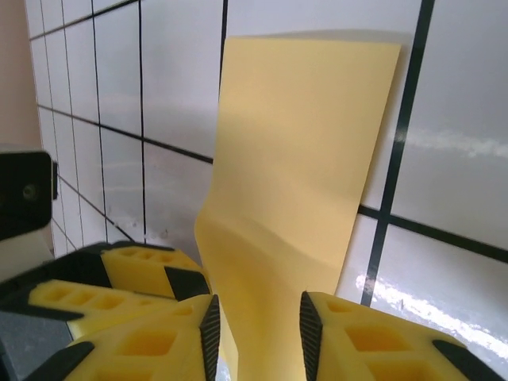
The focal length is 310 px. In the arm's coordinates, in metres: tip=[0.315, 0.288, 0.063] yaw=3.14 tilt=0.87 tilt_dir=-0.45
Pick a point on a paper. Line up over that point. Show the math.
Paper: pixel (302, 144)
Going straight down, the gripper lands at: (351, 266)
Offset right in the image ~ -0.022 m
Offset up in the image ~ 0.050 m
Image right, in the arm's axes = (cos(yaw), sin(yaw)) = (cos(3.14), sin(3.14)) = (-1.000, 0.002)
Image up, in the arm's axes = (-sin(yaw), cos(yaw)) = (-0.002, -1.000)
Move = offset right * image right + offset up * image up = -0.022 * (-1.000, 0.002) + 0.050 * (-0.002, -1.000) = (0.022, -0.050) m
New position = tip + move = (0.315, 0.288) + (0.022, -0.050) = (0.337, 0.238) m
Distance to move = sqrt(0.022**2 + (-0.050)**2) = 0.055 m
Already lined up (within 0.02 m)? 0.055 >= 0.02, so no
